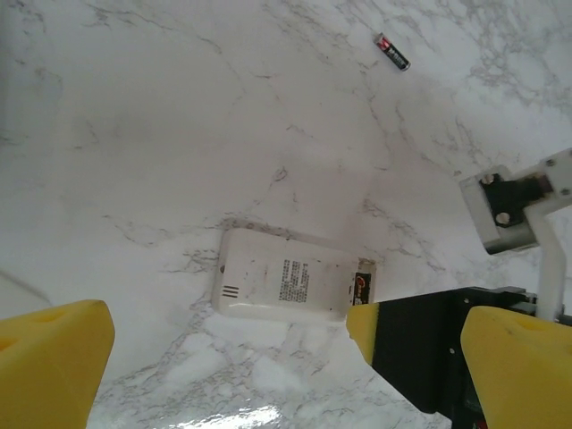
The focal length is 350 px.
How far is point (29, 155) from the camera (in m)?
0.168
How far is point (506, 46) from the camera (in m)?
0.474
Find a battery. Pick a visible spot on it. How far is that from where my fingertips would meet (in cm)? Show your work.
Where the fingertips would meet: at (288, 322), depth ≈ 9.5 cm
Battery: at (382, 42), depth ≈ 31.5 cm
Ahead = object depth - fingertip depth = 31.5 - 9.5 = 22.0 cm
Right of the fingertips ≈ 8.7 cm
Down from the fingertips ≈ -18.4 cm
Distance = sqrt(ahead^2 + right^2 + down^2) = sqrt(22.0^2 + 8.7^2 + (-18.4)^2) = 30.0 cm
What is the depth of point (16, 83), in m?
0.168
